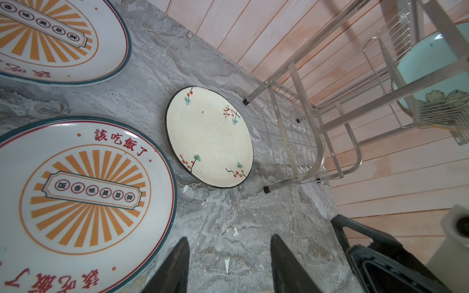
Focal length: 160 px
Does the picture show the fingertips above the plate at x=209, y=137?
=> no
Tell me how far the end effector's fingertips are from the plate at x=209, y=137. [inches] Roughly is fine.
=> 9 inches
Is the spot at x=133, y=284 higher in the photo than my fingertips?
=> no
